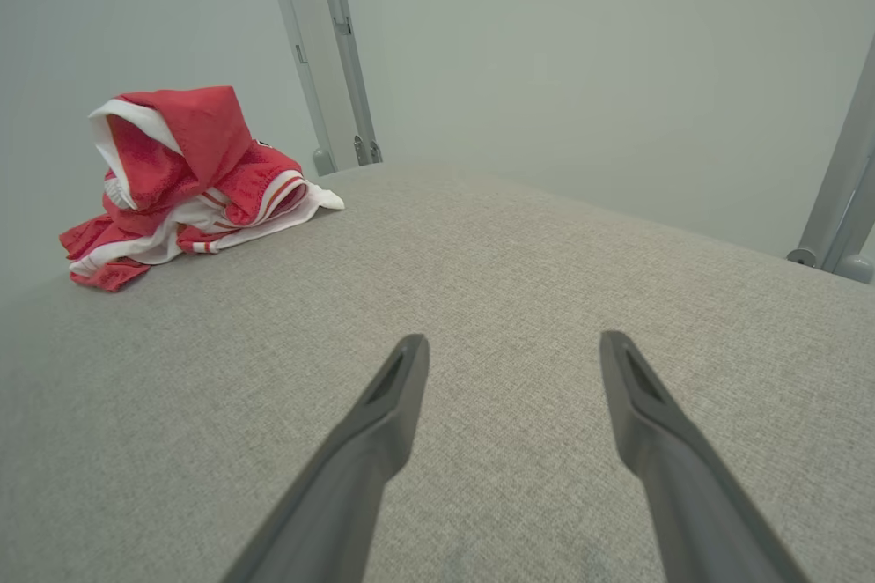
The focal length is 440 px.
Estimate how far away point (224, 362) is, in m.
0.253
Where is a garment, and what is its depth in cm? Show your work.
Position in the image: (206, 190)
Edge pixels: (153, 93), (211, 252)
Span in the image = sqrt((211 - 153)^2 + (252 - 93)^2) = 169 px
Physical span: about 12.1 cm
Distance = focal length * physical span / span in the image = 440 * 12.1 / 169 = 31.5 cm
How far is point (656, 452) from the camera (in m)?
0.078
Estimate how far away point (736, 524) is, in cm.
6.2
